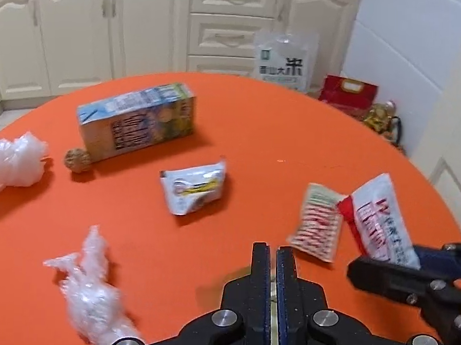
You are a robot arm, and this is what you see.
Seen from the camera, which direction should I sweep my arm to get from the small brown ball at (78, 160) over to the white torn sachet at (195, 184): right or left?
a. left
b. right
b.

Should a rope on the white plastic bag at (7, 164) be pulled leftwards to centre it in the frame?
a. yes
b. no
b.

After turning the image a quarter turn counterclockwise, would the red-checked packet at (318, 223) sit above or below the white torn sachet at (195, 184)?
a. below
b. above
b.

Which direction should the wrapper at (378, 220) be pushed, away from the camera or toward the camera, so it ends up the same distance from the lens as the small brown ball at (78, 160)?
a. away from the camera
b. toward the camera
a.

